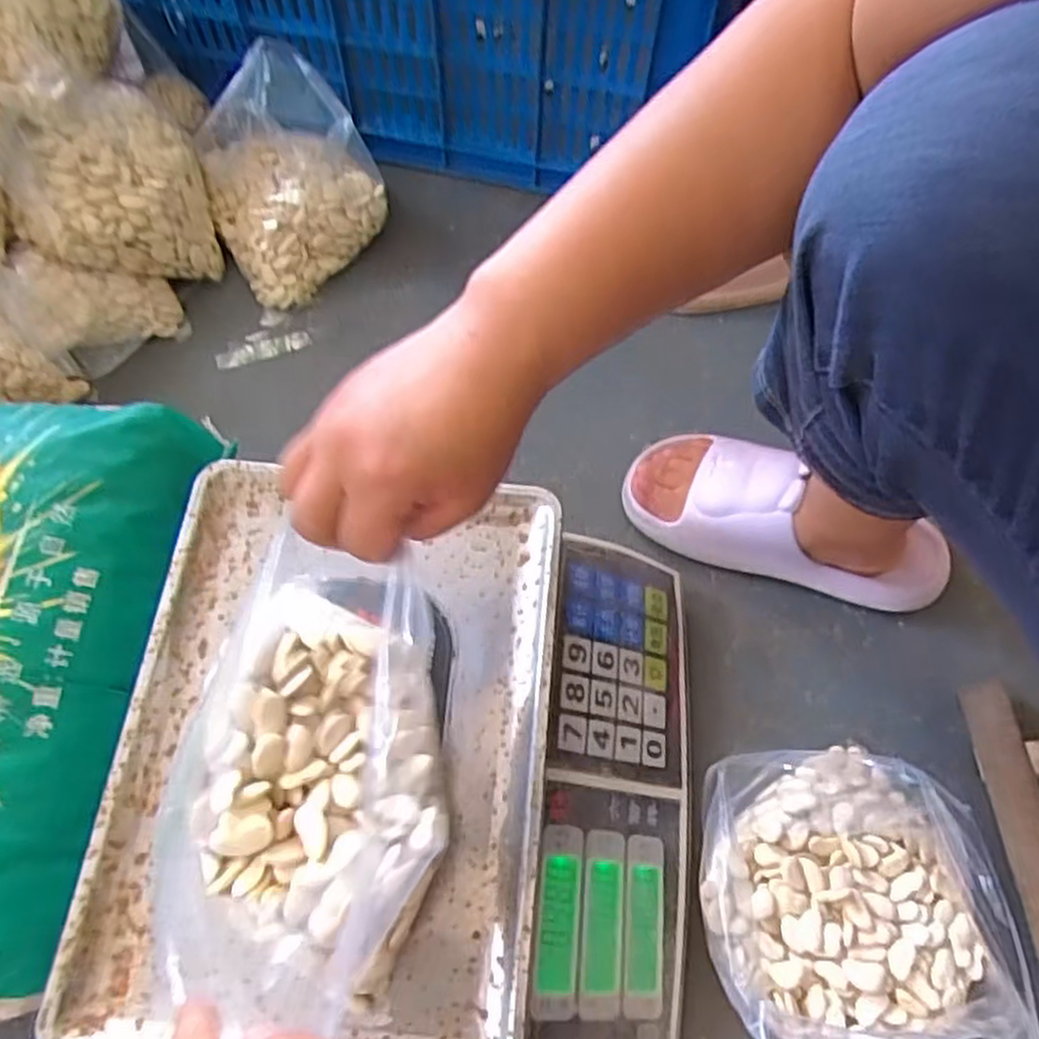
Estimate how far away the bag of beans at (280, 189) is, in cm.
69.9
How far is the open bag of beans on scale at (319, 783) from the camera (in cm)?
39.8
